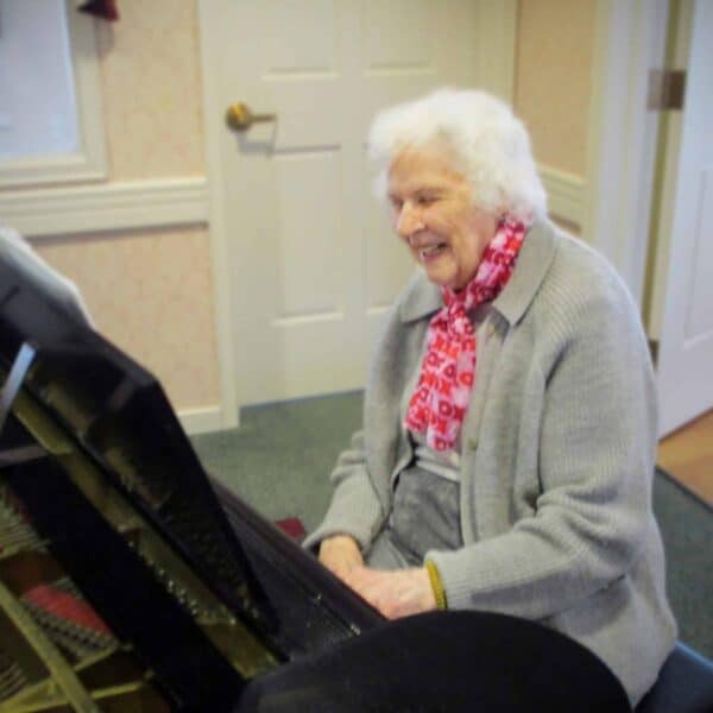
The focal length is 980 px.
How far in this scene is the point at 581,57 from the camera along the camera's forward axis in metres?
2.85

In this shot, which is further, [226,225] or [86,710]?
[226,225]

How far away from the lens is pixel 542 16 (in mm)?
3059

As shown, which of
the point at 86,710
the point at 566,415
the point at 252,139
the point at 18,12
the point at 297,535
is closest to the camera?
the point at 86,710

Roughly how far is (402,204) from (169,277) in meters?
1.69

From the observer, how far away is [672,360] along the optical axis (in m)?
3.00

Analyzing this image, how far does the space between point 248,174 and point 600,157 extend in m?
1.09

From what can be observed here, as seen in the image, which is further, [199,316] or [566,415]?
[199,316]

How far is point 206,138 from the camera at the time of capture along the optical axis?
2848 mm

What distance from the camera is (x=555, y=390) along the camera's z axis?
1288mm

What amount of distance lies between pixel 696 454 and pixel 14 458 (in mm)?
2275

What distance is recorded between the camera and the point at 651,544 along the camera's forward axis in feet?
4.60

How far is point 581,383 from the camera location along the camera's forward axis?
127 cm

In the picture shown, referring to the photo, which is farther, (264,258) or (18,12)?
(264,258)

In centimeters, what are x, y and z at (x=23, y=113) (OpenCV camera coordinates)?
(-93, -68, 274)

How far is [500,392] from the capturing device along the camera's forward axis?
1.34 meters

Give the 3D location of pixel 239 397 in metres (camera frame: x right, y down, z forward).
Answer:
(-0.40, 0.14, 3.36)

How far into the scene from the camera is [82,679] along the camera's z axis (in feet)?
3.50

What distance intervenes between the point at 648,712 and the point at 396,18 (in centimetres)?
243

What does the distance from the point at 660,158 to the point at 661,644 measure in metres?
1.82

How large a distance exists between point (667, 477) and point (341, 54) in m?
1.63

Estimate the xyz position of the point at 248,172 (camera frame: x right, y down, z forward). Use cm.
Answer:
(-34, -58, 312)

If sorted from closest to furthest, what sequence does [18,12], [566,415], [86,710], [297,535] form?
[86,710]
[566,415]
[297,535]
[18,12]
